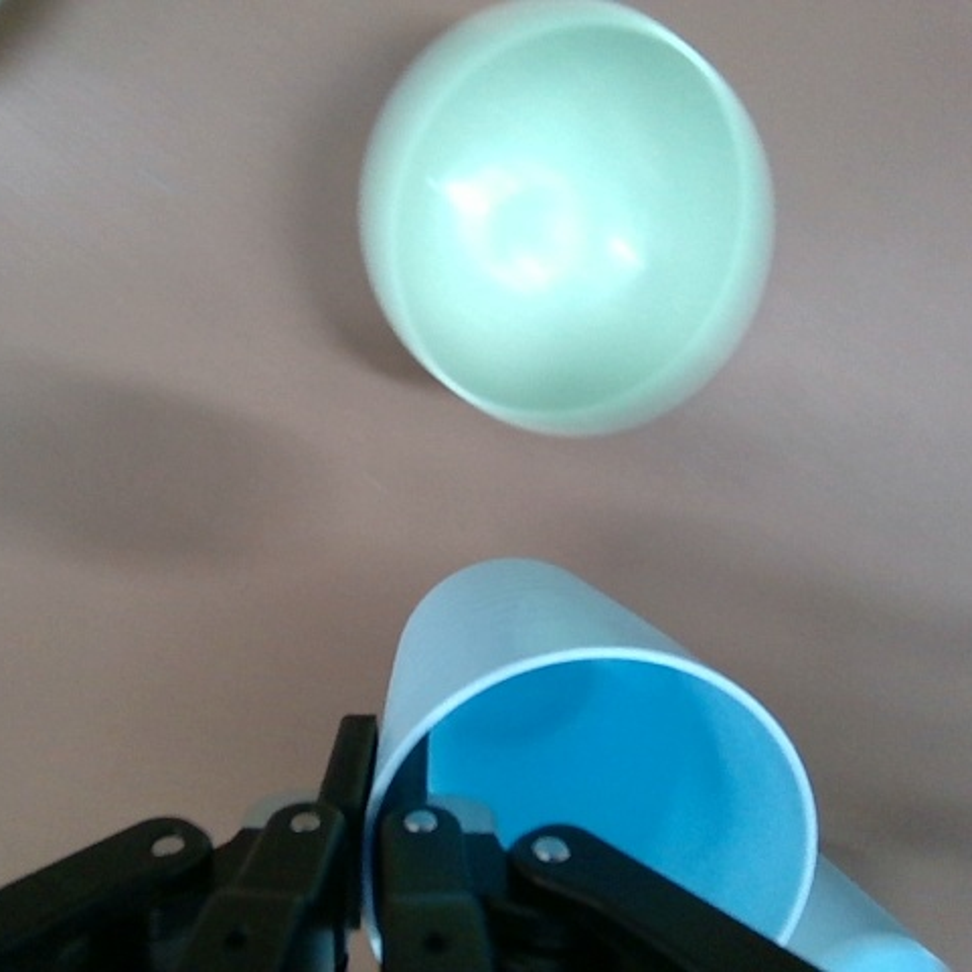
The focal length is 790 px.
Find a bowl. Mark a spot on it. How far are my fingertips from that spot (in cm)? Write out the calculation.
Where the fingertips would meet: at (382, 791), depth ≈ 16.4 cm
Bowl: at (568, 213), depth ≈ 29.9 cm
Forward = object depth - fingertip depth = 29.9 - 16.4 = 13.5 cm
Right of the fingertips ≈ 6.2 cm
Down from the fingertips ≈ -17.0 cm
Total distance = √(forward² + right² + down²) = √(13.5² + 6.2² + (-17.0)²) = 22.6 cm
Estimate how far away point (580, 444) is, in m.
0.340
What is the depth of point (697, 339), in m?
0.290
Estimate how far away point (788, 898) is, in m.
0.134
